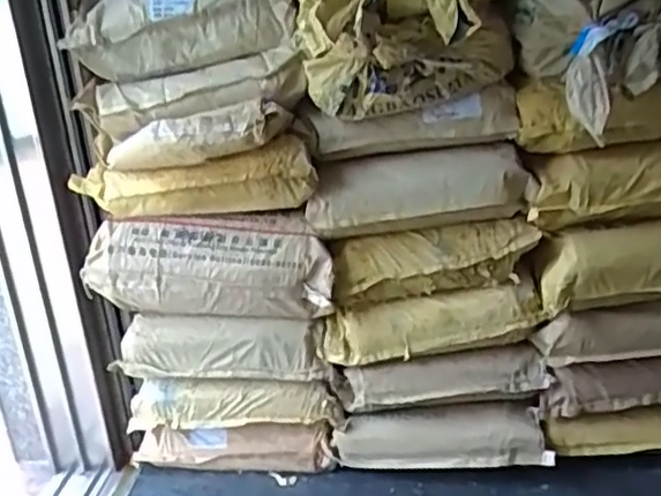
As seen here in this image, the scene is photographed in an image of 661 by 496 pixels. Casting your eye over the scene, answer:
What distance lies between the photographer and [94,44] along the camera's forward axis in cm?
119.8

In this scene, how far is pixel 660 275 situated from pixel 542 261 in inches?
7.92

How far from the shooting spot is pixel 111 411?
145.2 cm

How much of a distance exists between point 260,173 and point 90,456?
0.713 metres

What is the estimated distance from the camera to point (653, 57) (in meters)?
1.063

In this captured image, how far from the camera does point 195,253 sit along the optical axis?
130.1cm

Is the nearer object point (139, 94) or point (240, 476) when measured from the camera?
point (139, 94)

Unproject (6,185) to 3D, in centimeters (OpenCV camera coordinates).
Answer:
(-58.5, -11.4, 128.6)

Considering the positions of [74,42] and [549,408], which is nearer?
[74,42]

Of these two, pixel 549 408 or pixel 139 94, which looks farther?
pixel 549 408

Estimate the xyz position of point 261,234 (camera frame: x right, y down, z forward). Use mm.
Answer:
(-127, -25, 1304)

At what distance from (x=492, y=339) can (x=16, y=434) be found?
99.2 cm

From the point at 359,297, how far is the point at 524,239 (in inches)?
12.64

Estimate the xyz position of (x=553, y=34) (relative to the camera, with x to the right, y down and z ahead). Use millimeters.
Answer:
(399, -384, 1257)

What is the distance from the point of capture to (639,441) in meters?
1.362

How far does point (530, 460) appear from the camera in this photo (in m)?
1.353

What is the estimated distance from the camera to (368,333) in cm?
135.2

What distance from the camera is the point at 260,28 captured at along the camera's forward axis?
1204 millimetres

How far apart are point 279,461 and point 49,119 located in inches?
31.06

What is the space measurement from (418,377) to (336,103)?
0.546 m

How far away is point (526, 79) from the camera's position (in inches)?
48.44
